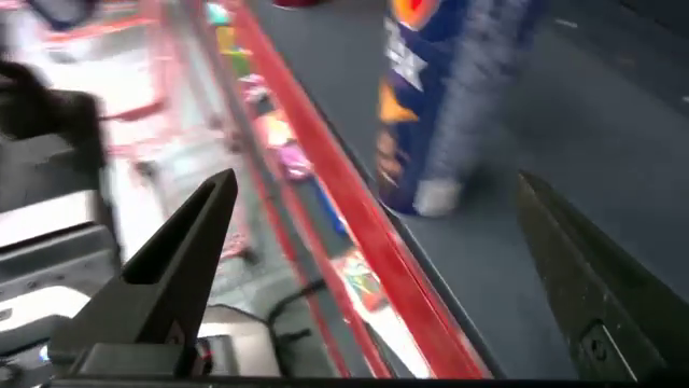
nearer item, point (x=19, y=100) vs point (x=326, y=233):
Point (x=19, y=100).
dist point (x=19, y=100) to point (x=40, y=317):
25.9 cm.
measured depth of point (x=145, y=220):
124.1 cm.
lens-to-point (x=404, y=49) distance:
16.0 cm.
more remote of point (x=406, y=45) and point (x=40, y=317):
Point (x=40, y=317).
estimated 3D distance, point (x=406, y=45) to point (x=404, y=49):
0.2 cm.
